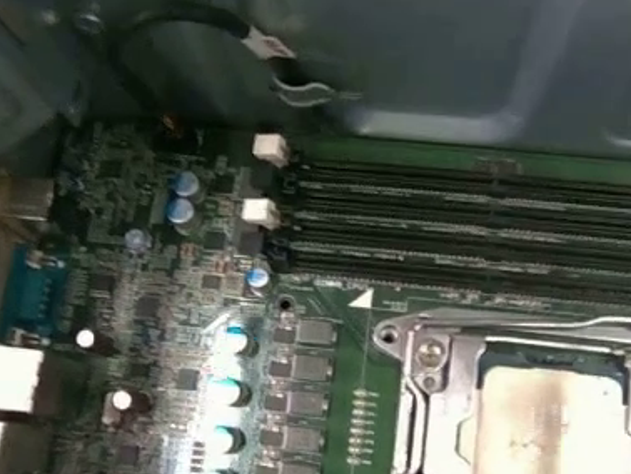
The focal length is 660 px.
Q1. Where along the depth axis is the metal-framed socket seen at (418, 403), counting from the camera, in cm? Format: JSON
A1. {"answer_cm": 18.6}

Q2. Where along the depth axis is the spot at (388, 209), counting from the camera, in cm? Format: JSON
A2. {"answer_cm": 20.7}

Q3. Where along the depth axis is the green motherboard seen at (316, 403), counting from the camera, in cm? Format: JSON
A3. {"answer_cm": 18.8}

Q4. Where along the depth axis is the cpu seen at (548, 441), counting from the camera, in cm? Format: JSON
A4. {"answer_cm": 17.6}

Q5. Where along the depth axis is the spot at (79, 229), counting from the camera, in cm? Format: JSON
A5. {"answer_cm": 21.5}

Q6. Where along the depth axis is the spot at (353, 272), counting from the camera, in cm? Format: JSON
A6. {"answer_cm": 20.3}

